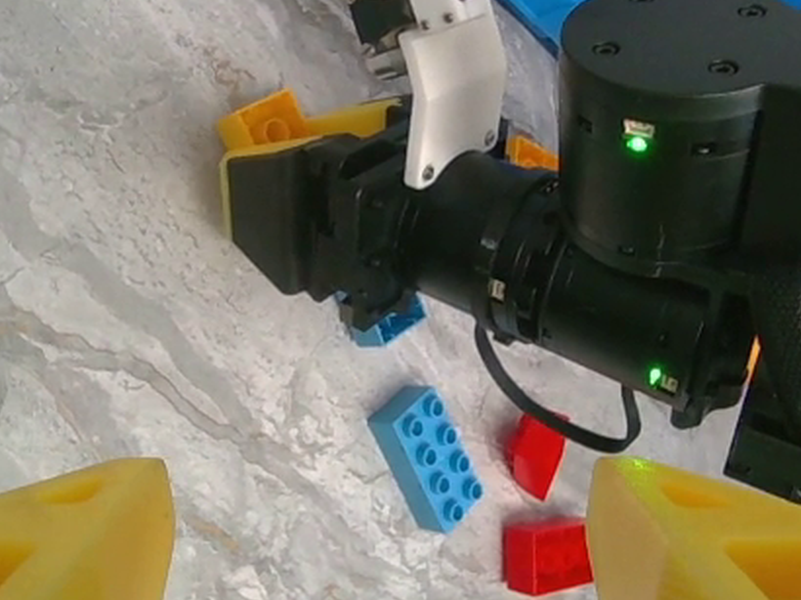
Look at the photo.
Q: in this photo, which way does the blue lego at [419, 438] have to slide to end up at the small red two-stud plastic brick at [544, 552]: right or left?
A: Right.
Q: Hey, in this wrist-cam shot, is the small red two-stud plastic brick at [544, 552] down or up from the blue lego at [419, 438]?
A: Down.
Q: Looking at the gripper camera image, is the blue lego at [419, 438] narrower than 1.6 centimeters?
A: Nope.
